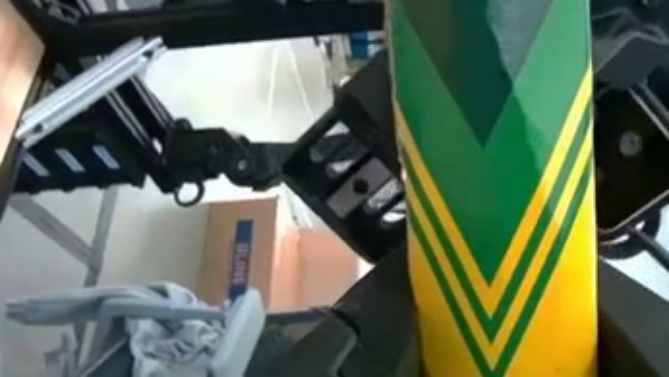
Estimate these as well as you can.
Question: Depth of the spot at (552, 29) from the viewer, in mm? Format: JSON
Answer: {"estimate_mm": 68}

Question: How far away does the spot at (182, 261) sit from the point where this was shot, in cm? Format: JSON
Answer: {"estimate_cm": 336.8}

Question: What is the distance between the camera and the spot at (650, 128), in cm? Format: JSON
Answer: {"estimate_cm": 21.1}

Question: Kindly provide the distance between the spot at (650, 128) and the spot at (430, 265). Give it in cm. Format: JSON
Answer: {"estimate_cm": 17.3}

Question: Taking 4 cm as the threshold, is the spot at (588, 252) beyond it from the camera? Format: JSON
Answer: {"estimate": true}

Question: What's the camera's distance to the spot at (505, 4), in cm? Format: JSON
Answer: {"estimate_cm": 6.7}

